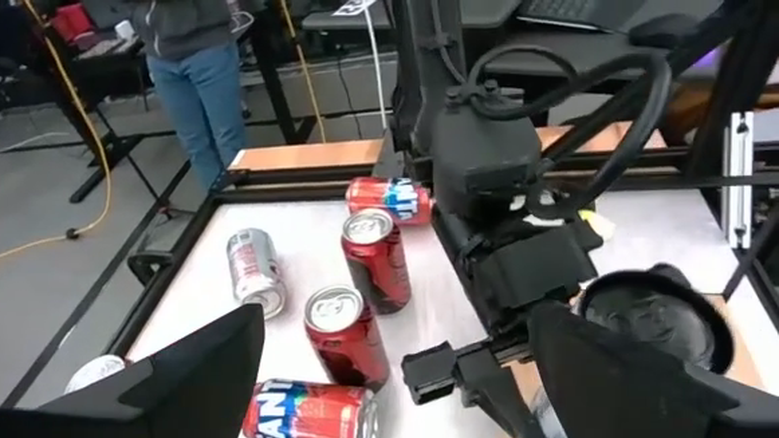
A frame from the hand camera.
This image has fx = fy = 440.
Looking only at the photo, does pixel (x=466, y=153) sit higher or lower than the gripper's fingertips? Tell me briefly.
In the photo, pixel (x=466, y=153) appears higher than the gripper's fingertips.
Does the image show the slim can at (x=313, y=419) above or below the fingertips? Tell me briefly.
In the image, the slim can at (x=313, y=419) is below the fingertips.
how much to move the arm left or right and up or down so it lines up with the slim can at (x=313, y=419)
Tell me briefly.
Jog 47 mm left and 220 mm down.
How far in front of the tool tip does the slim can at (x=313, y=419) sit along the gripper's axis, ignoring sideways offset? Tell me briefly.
Approximately 210 mm.
